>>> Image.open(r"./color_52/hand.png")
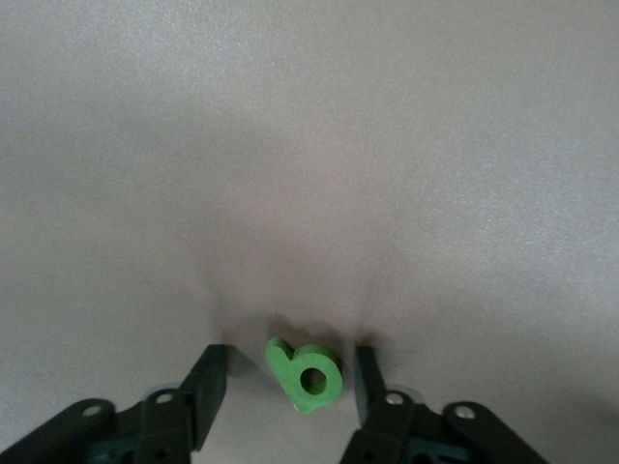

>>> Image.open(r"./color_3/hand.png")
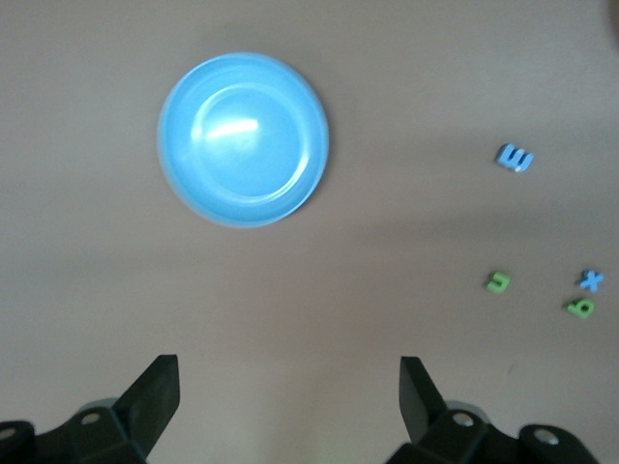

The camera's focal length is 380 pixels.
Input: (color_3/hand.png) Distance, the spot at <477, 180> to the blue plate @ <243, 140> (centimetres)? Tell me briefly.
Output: The distance is about 29.6 cm.
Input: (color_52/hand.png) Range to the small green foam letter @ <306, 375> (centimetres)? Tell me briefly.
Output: 15.4 cm from the camera.
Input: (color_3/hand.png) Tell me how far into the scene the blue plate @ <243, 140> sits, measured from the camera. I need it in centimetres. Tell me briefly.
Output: 46.1 cm or so.
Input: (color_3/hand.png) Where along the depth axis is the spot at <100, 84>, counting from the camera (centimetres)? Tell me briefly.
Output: About 45.4 cm from the camera.
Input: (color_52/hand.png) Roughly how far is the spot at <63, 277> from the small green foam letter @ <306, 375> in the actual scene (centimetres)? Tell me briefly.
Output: Straight line: 10.8 cm.
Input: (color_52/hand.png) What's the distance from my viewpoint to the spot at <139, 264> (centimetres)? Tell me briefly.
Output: Depth: 15.1 cm.
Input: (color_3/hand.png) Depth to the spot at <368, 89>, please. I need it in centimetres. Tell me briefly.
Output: Maybe 44.4 cm.
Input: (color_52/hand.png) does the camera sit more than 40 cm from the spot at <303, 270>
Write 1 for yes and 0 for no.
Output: 0
